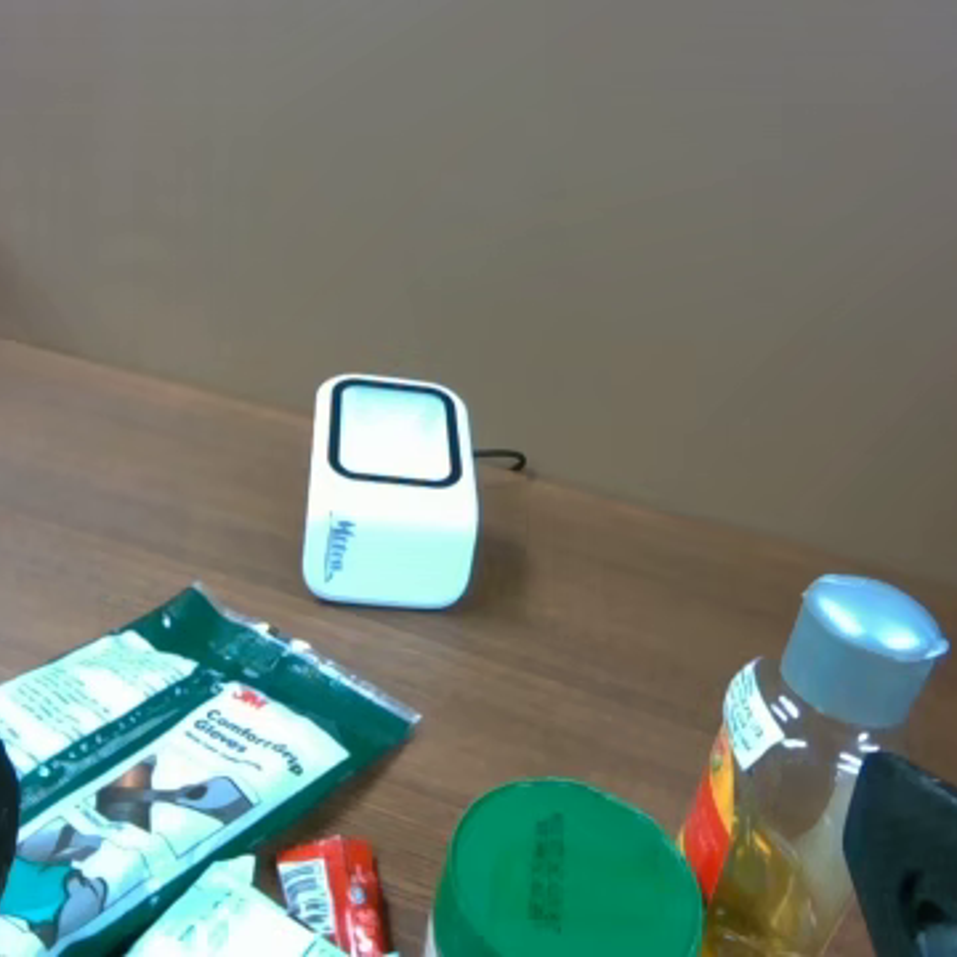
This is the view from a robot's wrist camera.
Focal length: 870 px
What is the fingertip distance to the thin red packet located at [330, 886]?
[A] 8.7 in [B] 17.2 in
[A] 8.7 in
